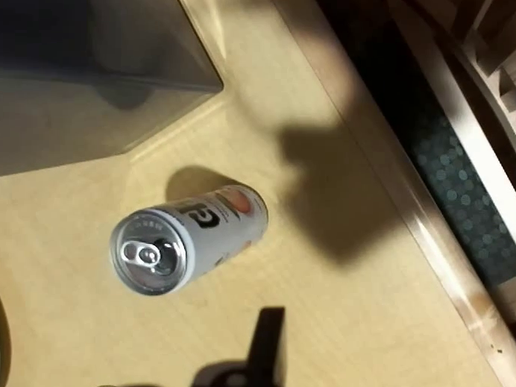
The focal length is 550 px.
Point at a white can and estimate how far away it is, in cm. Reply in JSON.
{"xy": [174, 238], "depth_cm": 34.1}
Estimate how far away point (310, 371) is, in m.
0.501
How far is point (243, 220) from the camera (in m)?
0.420
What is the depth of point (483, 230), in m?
0.748
